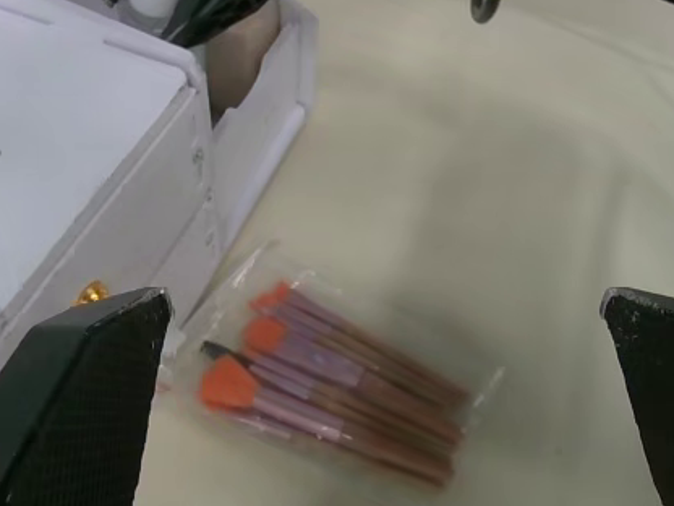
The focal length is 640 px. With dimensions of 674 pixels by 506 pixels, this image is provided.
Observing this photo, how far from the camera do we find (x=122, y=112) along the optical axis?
194mm

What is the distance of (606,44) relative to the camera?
1.408 ft

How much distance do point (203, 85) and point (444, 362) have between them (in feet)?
0.519

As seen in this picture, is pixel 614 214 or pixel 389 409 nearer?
pixel 389 409

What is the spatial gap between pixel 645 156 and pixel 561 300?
12.4cm

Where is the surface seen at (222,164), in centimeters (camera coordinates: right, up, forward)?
(-5.0, 3.8, 27.6)

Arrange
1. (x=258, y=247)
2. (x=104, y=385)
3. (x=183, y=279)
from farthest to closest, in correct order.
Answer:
(x=258, y=247) → (x=183, y=279) → (x=104, y=385)

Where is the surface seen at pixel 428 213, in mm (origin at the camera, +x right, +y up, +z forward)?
(48, 21, 335)

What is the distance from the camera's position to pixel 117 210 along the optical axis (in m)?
0.187

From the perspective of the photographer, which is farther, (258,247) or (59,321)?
(258,247)

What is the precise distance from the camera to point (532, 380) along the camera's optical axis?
284 mm

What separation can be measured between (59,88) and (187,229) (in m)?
0.069

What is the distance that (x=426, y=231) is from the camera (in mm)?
329

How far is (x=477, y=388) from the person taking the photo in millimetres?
280

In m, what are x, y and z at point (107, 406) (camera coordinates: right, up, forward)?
(-0.027, -0.018, 0.075)

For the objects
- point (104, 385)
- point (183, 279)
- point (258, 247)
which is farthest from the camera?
point (258, 247)

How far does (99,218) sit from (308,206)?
16.3cm

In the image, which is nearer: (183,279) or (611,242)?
(183,279)

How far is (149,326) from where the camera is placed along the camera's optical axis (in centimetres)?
9.1

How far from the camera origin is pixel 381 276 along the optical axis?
12.24 inches

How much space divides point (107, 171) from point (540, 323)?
0.209 m

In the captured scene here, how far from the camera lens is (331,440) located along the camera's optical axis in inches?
10.16

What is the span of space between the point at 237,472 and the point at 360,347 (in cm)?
7.4
